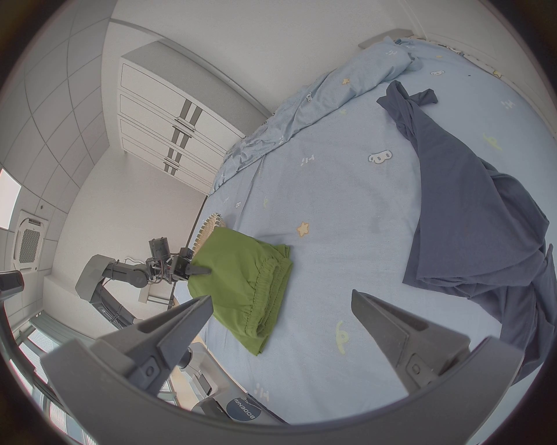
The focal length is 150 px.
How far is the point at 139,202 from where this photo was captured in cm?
252.2

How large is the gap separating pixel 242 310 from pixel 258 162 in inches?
27.42

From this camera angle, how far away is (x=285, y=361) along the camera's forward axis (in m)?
0.228

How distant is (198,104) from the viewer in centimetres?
99.3

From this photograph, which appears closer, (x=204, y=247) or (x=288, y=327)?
(x=288, y=327)

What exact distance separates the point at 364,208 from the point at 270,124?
2.499ft

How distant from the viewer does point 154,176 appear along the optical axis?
2722mm

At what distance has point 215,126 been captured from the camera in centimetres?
120.1

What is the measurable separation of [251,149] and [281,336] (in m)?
0.878

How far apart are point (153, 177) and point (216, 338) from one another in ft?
12.330

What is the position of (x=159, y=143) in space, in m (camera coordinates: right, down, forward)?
(-1.481, -0.997, 1.446)

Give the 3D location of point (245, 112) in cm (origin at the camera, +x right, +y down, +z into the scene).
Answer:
(-33.1, -112.6, 130.4)

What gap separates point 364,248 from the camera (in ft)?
0.753

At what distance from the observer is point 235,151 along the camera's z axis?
38.44 inches

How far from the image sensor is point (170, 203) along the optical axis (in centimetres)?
295.9

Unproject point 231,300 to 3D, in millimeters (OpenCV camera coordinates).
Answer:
(-103, 172, 305)

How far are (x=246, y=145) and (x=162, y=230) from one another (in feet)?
10.163

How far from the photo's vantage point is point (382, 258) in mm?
201

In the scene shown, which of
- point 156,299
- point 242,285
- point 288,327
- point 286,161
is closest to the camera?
point 288,327

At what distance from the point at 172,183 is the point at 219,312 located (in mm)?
3686

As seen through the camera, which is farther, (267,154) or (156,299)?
(156,299)

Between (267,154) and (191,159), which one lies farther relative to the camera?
(191,159)

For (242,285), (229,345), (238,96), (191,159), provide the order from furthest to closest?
(191,159) > (238,96) > (229,345) > (242,285)
